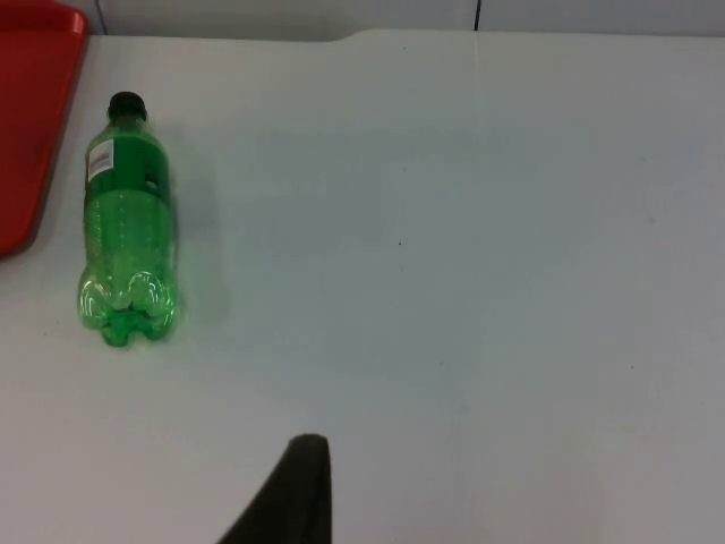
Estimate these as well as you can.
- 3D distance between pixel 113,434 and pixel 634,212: 419 millimetres
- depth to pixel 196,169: 585 millimetres
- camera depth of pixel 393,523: 393 millimetres
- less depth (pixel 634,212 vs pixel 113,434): pixel 113,434
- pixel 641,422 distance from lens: 434 millimetres
